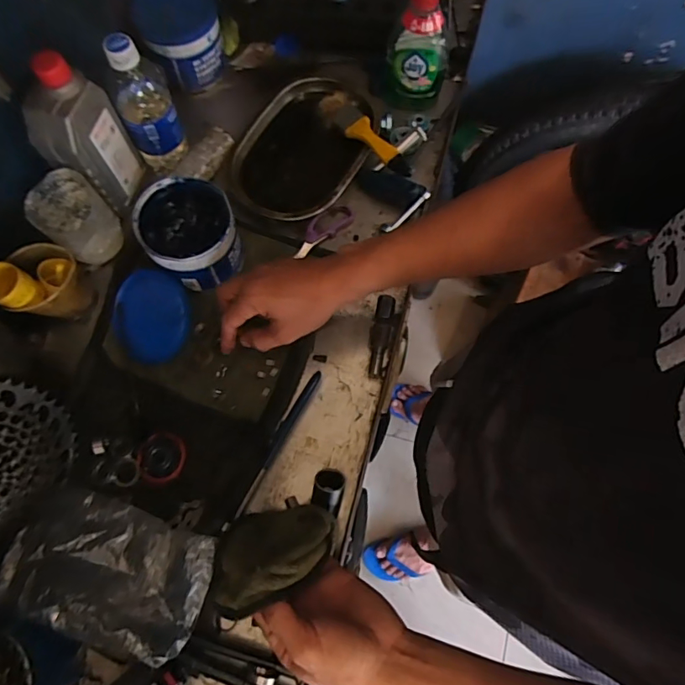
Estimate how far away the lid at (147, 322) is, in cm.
53.6
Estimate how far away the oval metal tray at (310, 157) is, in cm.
62.4
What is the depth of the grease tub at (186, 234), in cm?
54.1
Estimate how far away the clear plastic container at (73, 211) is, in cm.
53.9
